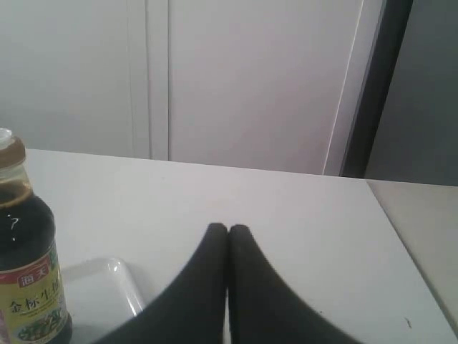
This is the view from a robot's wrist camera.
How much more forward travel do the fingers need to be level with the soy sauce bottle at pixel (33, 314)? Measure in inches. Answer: Roughly 5.6 in ahead of the tips.
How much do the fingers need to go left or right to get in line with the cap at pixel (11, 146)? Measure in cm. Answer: I'd say 16.1 cm left.
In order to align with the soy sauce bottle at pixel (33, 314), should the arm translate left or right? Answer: Left, that's it.
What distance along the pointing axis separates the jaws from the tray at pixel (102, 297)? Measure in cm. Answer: I'd say 24.2 cm.
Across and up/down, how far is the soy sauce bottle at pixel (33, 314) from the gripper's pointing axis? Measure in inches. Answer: Move the gripper 6.6 in left and 6.5 in down.
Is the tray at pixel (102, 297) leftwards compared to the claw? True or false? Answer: True
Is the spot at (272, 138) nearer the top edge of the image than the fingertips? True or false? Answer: True.
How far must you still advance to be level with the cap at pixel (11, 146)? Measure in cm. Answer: 15.5 cm forward.
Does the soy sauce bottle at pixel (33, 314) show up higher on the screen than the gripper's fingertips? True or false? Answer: False.
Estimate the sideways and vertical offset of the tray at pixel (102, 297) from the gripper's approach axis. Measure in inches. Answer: The alignment correction needed for the tray at pixel (102, 297) in the gripper's frame is 5.8 in left and 9.2 in down.
